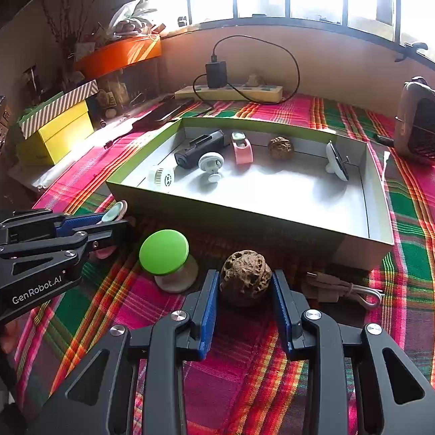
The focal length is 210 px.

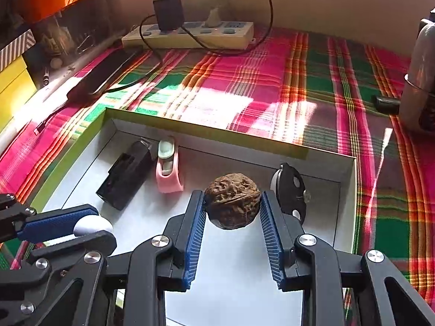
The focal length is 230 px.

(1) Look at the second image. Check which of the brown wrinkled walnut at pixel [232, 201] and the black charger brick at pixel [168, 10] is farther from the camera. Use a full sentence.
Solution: Ranking the brown wrinkled walnut at pixel [232, 201] and the black charger brick at pixel [168, 10] by depth, the farther comes out as the black charger brick.
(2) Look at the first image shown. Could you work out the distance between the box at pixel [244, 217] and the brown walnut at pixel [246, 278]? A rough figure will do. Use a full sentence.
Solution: A string stretched from the box at pixel [244, 217] to the brown walnut at pixel [246, 278] would measure 0.04 metres.
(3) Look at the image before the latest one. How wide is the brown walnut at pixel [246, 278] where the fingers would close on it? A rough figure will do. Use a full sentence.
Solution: In reality, the brown walnut at pixel [246, 278] is 0.03 metres wide.
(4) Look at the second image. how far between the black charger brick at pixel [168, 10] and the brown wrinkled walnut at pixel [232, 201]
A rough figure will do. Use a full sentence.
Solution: Going straight from the black charger brick at pixel [168, 10] to the brown wrinkled walnut at pixel [232, 201] covers 0.38 metres.
